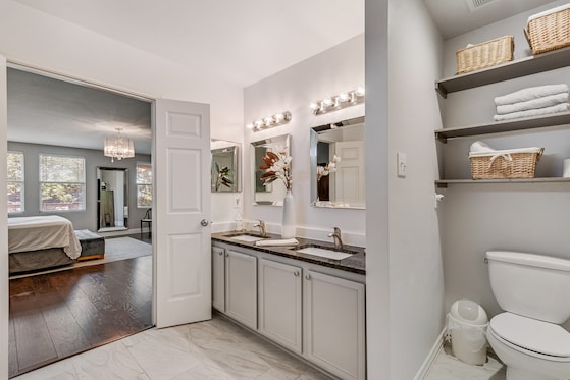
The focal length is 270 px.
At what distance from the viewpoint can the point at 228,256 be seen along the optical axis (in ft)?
8.18

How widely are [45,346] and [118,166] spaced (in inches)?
252

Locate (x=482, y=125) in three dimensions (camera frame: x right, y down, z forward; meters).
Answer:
(1.30, -0.42, 1.74)

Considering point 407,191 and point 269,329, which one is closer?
point 407,191

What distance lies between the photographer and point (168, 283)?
2.51 metres

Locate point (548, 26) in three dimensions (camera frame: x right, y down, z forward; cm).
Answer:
(150, -93, 150)

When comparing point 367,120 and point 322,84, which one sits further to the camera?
point 322,84

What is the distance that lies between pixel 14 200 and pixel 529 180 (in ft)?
29.3

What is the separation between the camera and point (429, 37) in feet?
6.05

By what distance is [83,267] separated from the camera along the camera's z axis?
14.7 ft

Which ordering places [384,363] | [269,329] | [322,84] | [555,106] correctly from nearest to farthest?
[384,363] → [555,106] → [269,329] → [322,84]

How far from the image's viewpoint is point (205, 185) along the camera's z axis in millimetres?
2706

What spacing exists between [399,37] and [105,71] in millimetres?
2300

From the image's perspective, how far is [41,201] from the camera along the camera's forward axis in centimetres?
655

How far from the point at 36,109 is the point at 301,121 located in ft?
13.7

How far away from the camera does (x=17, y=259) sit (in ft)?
13.2

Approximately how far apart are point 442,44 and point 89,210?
327 inches

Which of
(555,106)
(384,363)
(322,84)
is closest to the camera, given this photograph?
(384,363)

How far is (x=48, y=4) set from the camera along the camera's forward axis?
6.37 ft

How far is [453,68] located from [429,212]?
120 centimetres

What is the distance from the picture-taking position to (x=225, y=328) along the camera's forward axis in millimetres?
2455

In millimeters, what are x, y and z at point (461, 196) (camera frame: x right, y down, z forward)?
(1386, 49, 2066)

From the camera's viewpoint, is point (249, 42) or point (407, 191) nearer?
point (407, 191)
